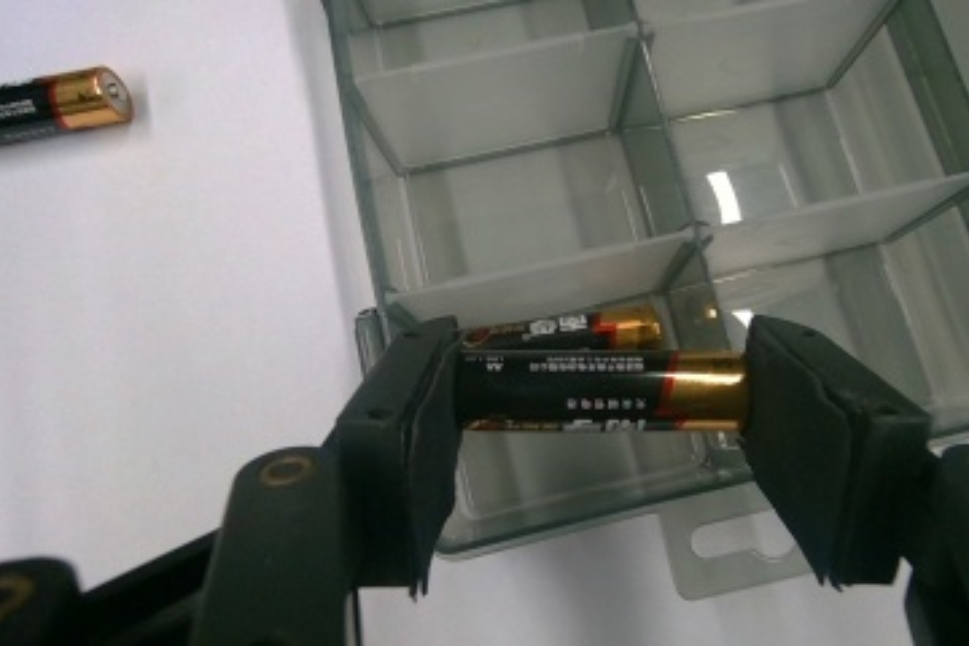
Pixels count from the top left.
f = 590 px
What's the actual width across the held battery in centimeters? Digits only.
1.1

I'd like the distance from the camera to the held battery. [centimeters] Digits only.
8.4

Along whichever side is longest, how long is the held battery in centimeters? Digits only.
4.3

